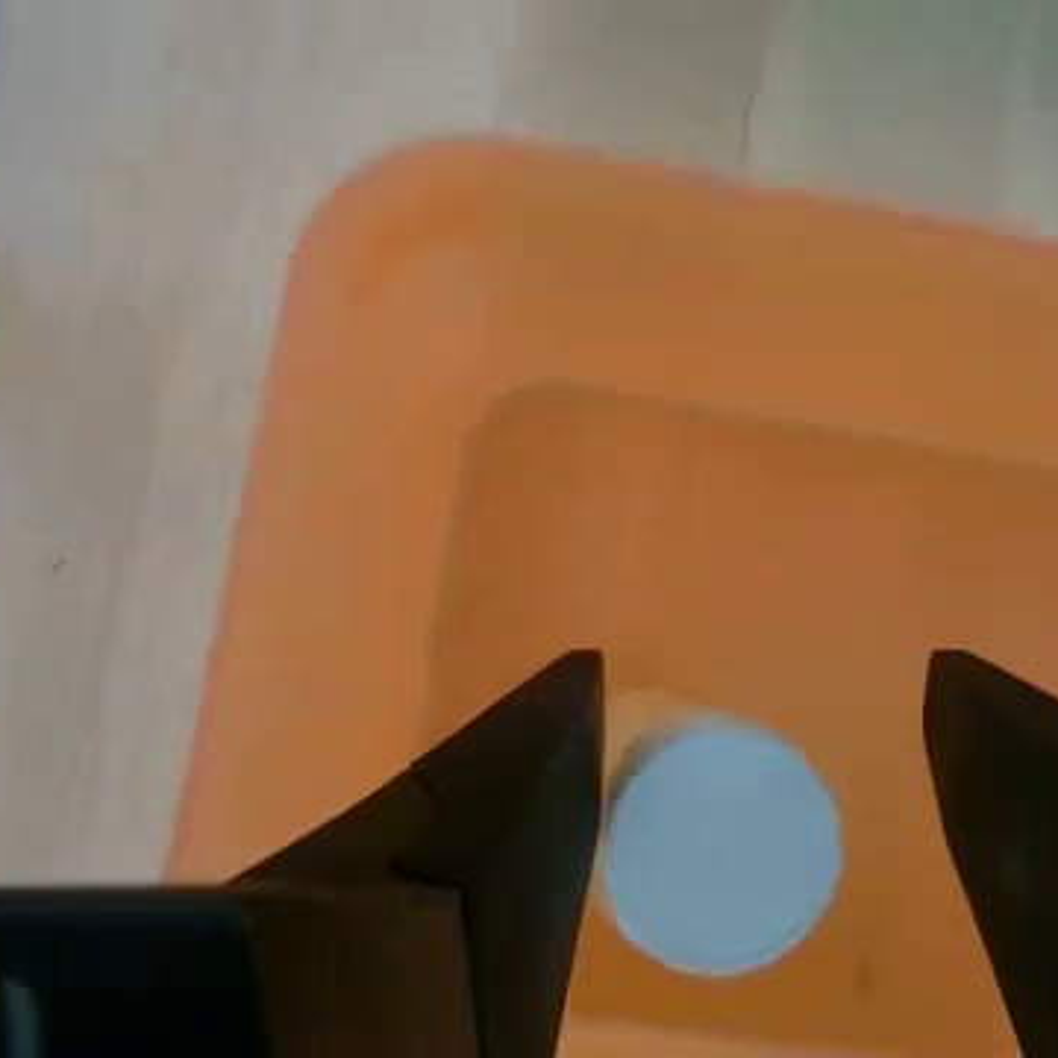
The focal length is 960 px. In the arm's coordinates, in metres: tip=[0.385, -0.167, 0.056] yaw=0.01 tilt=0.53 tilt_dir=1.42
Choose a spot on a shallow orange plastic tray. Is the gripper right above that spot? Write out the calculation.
Shallow orange plastic tray: at (759, 439)
Spot straight below the gripper: (699, 705)
Error right in the picture: about 0.011 m
Error up in the picture: about 0.049 m
Picture right, in the arm's axes = (cos(yaw), sin(yaw)) = (cos(0.01), sin(0.01)) = (1.000, 0.010)
Picture up, in the arm's axes = (-sin(yaw), cos(yaw)) = (-0.010, 1.000)
Move = error right * picture right + error up * picture up = 0.011 * (1.000, 0.010) + 0.049 * (-0.010, 1.000) = (0.011, 0.049) m
Target = tip + move = (0.385, -0.167) + (0.011, 0.049) = (0.396, -0.118) m
Distance to move = sqrt(0.011^2 + 0.049^2) = 0.050 m
Lined up (within 0.02 m)? 0.050 >= 0.02, so no
